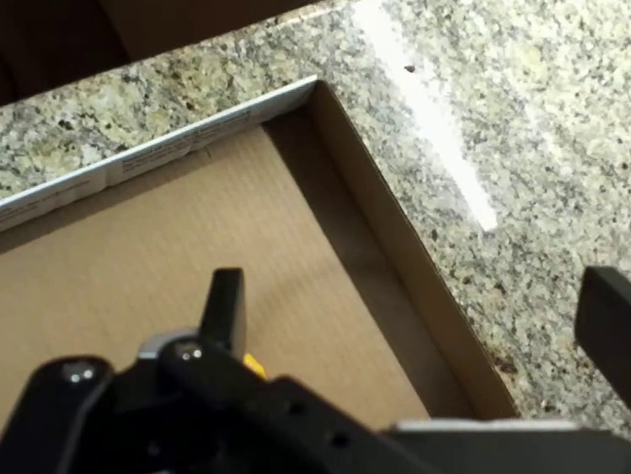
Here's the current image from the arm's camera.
which nearer the shallow rectangular tan cardboard box near (93, 288) or the spot at pixel (518, 297)	The shallow rectangular tan cardboard box near (93, 288).
greater camera distance (the spot at pixel (313, 24), the spot at pixel (564, 34))	The spot at pixel (564, 34).
dist the shallow rectangular tan cardboard box near (93, 288) to the spot at pixel (399, 282)	8.0 inches.
the spot at pixel (56, 2) range from camera	51.3 inches.
the spot at pixel (399, 282) observed depth	17.2 inches.
true distance the spot at pixel (564, 34) to the spot at pixel (516, 117)	4.1 inches.
